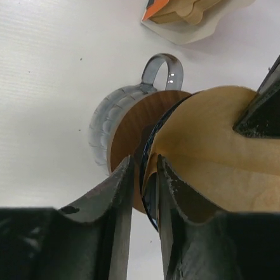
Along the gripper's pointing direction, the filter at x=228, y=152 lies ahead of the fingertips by 1.6 cm.
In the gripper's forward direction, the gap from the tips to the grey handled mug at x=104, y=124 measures 9.7 cm.
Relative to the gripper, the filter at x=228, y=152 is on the right.
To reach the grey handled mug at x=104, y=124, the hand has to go left.
